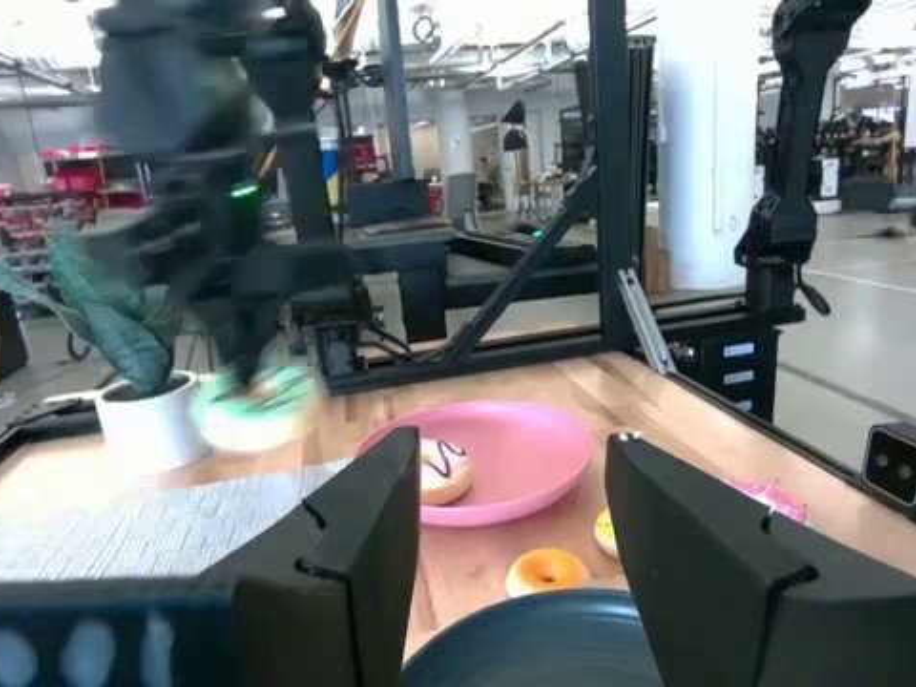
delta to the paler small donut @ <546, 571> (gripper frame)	right 1 inch, down 8 inches, forward 8 inches
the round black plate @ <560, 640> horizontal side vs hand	right
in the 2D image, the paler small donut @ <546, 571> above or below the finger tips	below
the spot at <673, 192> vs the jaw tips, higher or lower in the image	higher
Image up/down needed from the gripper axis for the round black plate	down
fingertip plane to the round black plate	5 inches
